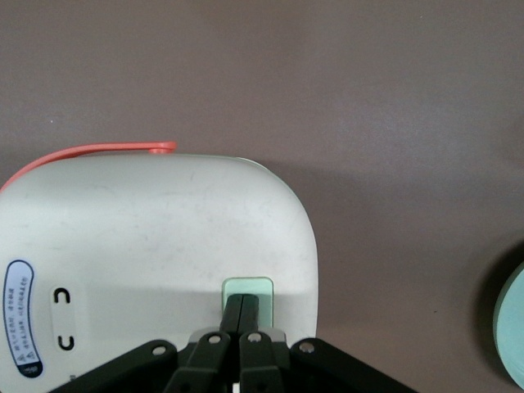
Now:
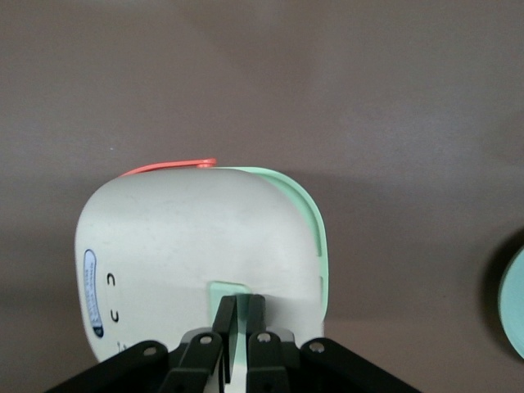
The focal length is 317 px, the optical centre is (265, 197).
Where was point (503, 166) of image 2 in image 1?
[512, 170]
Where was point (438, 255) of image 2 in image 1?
[433, 265]
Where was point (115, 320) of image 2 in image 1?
moved
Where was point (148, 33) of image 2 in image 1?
out of view
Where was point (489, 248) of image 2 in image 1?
[488, 260]
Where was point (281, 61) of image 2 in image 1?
[267, 27]
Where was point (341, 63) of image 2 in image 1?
[339, 35]
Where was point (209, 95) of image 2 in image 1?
[176, 62]
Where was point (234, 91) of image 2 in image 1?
[208, 60]
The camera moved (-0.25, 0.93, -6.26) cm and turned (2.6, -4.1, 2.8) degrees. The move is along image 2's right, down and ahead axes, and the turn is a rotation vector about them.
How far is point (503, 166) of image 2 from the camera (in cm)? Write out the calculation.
Same point in image 1: (512, 170)
Lens distortion: small
With the camera's turn undone = (512, 170) rotated by (-2.6, 4.1, -2.8) degrees = (548, 170)
Parallax in x = 548 - 503 = 45 px
Pixels from centre = 548 - 265 = 283 px
Depth = (focal length · move right - pixels from centre · move ahead) / parallax = (317 · (-0.25) - 283 · (-6.26)) / 45 = (-79.25 - (-1771.58)) / 45 = 1692.33 / 45 = 37.6 cm
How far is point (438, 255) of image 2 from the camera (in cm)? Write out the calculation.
Same point in image 1: (433, 265)
Lens distortion: small
With the camera's turn undone = (433, 265) rotated by (-2.6, 4.1, -2.8) degrees = (469, 274)
Parallax in x = 469 - 438 = 31 px
Pixels from centre = 469 - 265 = 204 px
Depth = (focal length · move right - pixels from centre · move ahead) / parallax = (317 · (-0.25) - 204 · (-6.26)) / 31 = (-79.25 - (-1277.04)) / 31 = 1197.79 / 31 = 38.6 cm
